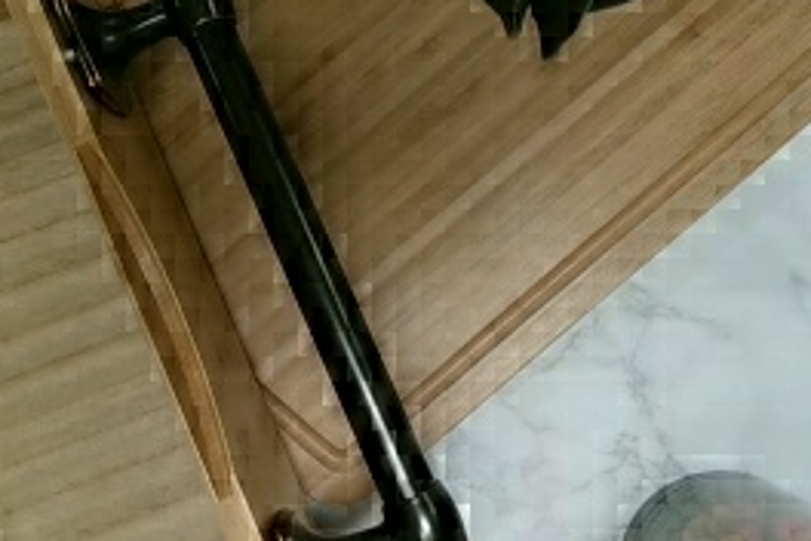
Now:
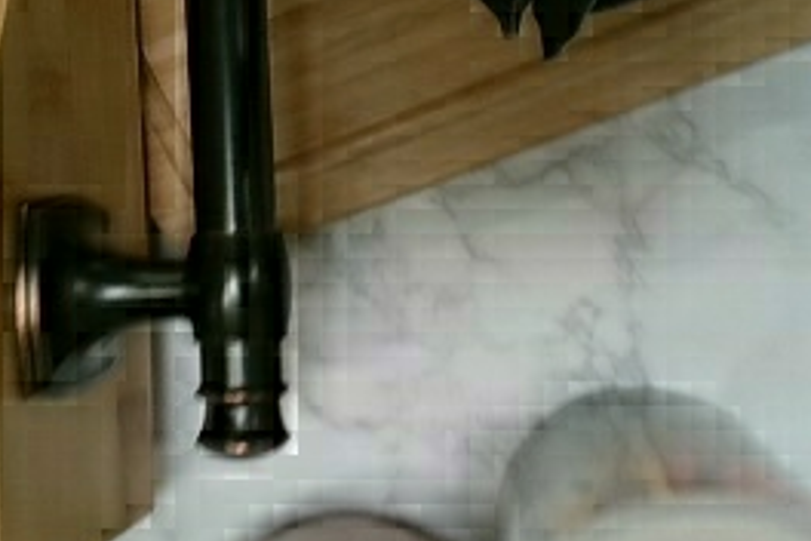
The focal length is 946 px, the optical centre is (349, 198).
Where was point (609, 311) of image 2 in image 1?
[642, 434]
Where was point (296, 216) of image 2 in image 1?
hidden
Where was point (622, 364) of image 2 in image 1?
[664, 467]
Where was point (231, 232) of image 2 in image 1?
[408, 488]
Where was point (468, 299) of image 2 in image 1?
[545, 462]
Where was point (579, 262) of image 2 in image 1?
[609, 408]
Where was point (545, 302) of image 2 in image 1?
[597, 444]
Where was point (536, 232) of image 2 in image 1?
[572, 397]
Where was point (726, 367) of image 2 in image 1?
[732, 443]
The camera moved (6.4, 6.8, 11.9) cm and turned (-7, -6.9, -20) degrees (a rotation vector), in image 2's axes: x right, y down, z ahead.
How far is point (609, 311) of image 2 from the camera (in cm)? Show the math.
In image 1: (642, 434)
Lens distortion: small
Without the rotation = (642, 434) rotated by (7, 6.9, 20) degrees = (678, 429)
Shift in y = 429 - 311 = 118 px
Pixels from centre = 429 - 198 = 231 px
Depth = (focal length · move down - pixels from centre · move ahead) / shift = (946 · 6.8 - 231 · 11.9) / 118 = (6432.8 - 2748.9) / 118 = 3683.9 / 118 = 31.2 cm
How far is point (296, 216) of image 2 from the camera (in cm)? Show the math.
In image 1: hidden, so can't triangulate
Depth ≈ 31.8 cm
